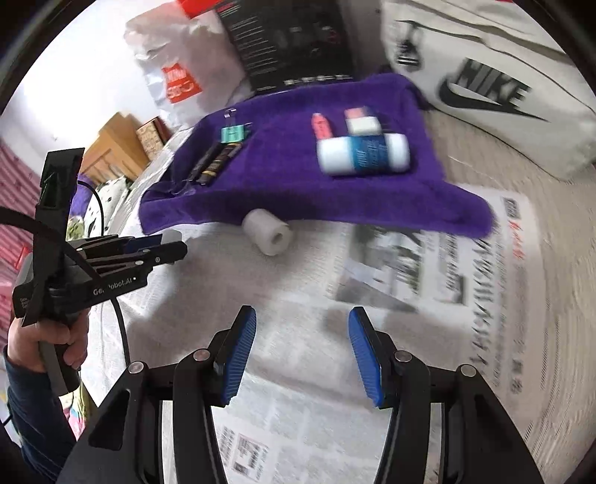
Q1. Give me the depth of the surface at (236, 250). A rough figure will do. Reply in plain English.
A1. Approximately 210 mm.

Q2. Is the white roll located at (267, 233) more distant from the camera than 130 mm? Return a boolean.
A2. True

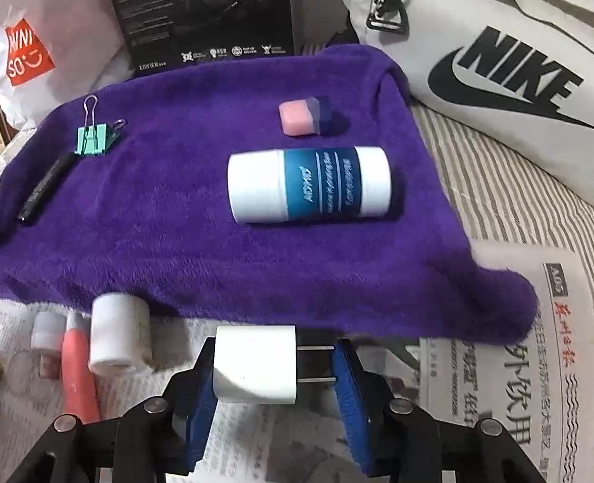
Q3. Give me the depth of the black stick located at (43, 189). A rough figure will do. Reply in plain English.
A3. Approximately 191 mm.

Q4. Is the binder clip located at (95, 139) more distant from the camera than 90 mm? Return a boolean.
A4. True

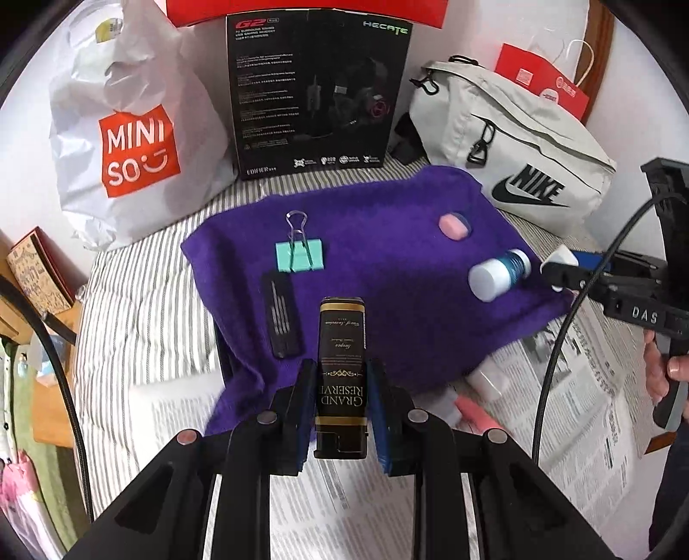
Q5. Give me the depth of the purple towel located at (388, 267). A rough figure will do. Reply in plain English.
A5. Approximately 253 mm.

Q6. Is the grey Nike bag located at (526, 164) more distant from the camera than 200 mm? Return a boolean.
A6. True

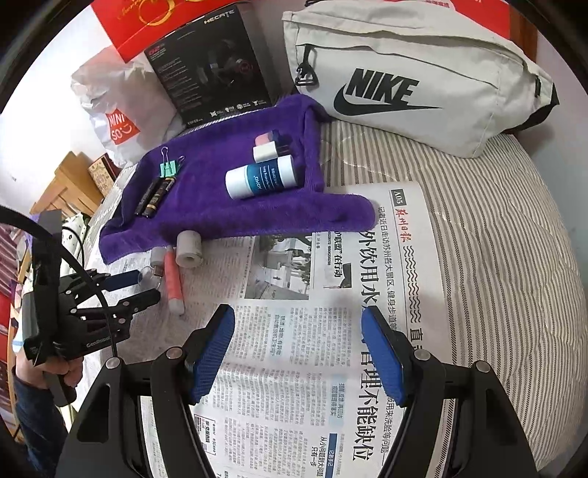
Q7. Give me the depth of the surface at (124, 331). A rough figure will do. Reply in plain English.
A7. Approximately 150 mm.

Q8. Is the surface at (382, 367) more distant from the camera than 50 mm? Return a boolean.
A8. True

